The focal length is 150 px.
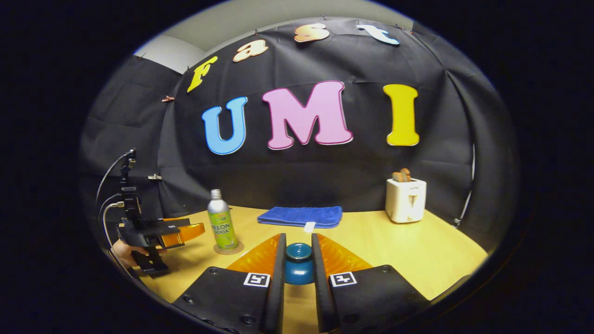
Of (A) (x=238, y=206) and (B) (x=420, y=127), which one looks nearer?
(B) (x=420, y=127)

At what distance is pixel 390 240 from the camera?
1.122ft

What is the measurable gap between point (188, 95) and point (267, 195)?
1.171m

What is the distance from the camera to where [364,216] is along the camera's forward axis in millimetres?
591

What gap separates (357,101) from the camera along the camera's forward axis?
0.543 metres

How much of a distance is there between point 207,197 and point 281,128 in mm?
751

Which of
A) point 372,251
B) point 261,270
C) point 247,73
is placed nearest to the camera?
point 261,270

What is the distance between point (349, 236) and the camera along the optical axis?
1.420 feet

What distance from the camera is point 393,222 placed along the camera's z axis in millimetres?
460

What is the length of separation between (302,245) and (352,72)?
2.481ft

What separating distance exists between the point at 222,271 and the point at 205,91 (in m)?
1.209

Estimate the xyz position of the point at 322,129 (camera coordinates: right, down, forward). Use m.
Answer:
(0.109, -0.201, 0.624)

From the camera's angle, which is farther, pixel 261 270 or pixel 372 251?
pixel 372 251

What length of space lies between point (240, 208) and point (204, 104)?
33.17 inches

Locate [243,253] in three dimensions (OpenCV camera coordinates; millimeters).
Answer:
(-155, 268, 346)

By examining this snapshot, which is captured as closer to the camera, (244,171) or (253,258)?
(253,258)

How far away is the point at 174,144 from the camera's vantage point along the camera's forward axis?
89.2 centimetres

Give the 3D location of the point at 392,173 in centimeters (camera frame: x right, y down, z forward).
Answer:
(42.8, 1.7, 57.7)

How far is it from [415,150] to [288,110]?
614 millimetres

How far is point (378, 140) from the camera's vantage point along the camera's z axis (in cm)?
55.5

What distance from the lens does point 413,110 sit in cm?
44.5

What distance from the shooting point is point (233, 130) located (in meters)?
0.754

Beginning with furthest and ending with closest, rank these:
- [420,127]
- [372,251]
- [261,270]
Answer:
1. [420,127]
2. [372,251]
3. [261,270]
